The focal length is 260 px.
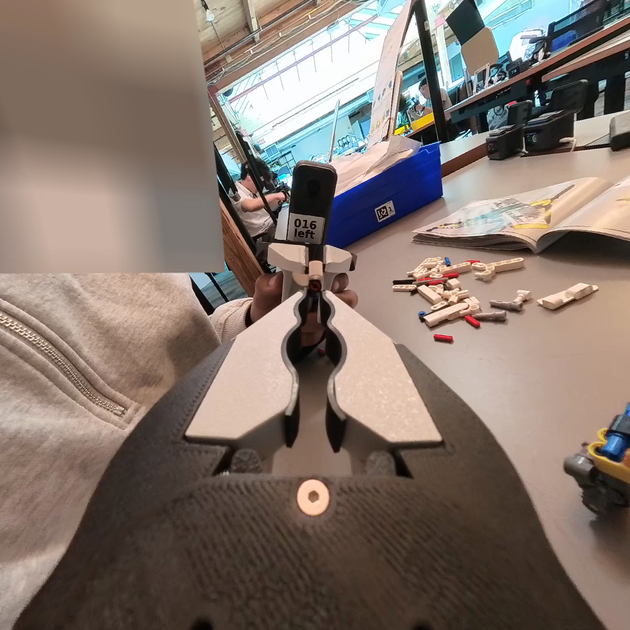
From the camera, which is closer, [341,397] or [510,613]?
[510,613]

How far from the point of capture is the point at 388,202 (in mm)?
549

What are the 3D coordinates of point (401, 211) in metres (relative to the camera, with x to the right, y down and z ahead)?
(0.184, -0.221, 0.564)

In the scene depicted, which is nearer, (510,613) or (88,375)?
(510,613)

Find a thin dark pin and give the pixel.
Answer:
(314,297)

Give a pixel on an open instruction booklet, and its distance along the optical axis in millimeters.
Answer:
(528, 215), 298 millimeters

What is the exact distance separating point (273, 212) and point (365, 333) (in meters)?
2.308

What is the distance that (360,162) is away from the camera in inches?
21.68

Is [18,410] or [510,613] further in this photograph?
[18,410]

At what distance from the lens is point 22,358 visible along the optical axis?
0.503 ft

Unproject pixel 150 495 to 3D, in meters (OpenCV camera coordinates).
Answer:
(-0.033, 0.037, 0.054)

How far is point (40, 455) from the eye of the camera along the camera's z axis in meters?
0.143

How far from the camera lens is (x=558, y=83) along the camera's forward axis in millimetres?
1651

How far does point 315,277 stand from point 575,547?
0.160 meters

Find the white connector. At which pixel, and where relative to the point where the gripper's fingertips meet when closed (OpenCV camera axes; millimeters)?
(315, 269), offset (0, -11, -2)

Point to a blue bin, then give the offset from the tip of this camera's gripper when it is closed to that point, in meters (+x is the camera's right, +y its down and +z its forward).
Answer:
[385, 191], offset (0.142, -0.236, 0.381)

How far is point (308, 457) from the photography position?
0.633 ft

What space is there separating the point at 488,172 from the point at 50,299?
2.434 ft

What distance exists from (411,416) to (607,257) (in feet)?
0.919

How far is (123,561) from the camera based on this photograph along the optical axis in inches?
1.66

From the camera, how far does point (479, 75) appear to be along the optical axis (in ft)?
7.184
